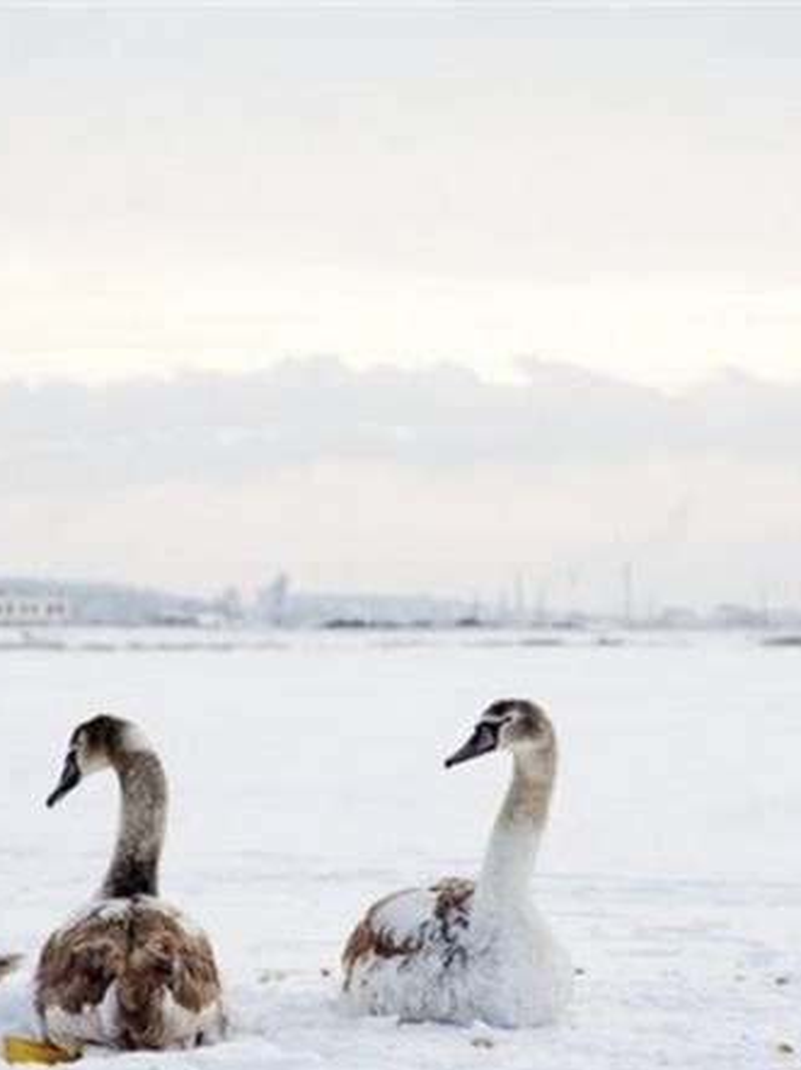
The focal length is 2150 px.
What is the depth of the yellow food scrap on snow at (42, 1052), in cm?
762.1
